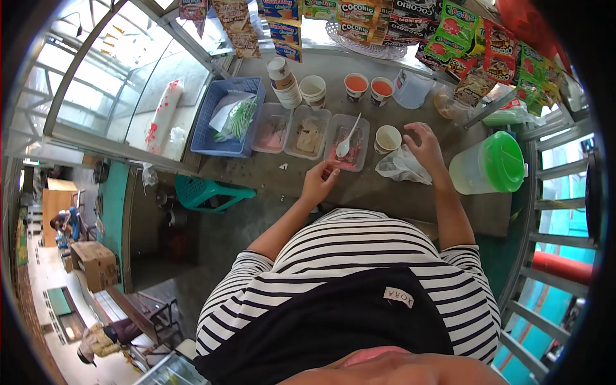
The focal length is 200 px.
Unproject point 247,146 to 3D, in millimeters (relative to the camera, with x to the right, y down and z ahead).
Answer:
(-168, -167, 600)

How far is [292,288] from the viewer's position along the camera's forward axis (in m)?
0.22

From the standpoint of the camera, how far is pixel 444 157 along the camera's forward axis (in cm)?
57.8

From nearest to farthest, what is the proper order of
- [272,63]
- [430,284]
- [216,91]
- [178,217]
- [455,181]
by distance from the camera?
[430,284] → [272,63] → [455,181] → [216,91] → [178,217]

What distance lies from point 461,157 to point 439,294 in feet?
1.78

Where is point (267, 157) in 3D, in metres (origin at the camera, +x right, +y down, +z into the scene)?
(-0.106, -0.134, 0.630)

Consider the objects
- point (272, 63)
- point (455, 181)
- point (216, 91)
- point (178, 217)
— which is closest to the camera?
point (272, 63)

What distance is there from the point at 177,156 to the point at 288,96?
1.376 ft

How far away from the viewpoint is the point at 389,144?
0.57 meters

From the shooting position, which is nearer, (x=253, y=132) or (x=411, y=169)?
(x=411, y=169)

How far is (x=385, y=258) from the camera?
22.3cm

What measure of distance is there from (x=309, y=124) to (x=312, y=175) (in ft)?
0.73

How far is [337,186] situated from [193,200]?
0.94 meters

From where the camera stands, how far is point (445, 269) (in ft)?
0.65

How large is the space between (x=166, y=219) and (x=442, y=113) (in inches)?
85.03

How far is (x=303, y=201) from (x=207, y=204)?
1217 millimetres

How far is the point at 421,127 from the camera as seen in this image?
0.40 m

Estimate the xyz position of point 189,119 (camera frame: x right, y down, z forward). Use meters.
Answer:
(-0.391, -0.280, 0.581)

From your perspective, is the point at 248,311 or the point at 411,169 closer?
the point at 248,311

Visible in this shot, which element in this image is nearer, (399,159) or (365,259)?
(365,259)

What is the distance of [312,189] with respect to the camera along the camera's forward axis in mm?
487

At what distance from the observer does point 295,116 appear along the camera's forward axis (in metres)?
0.62

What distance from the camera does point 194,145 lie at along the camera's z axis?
0.60m
